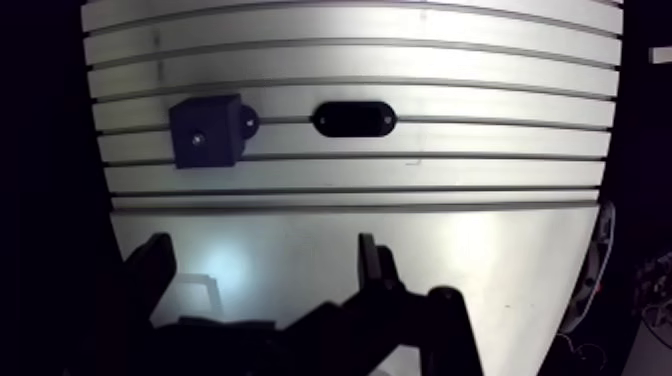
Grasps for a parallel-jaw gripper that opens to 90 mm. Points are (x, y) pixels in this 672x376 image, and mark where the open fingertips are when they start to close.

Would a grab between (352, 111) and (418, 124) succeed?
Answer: No

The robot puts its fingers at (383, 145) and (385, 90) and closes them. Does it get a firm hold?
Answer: Yes

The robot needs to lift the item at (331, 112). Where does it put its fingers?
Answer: [[354, 94], [356, 140]]

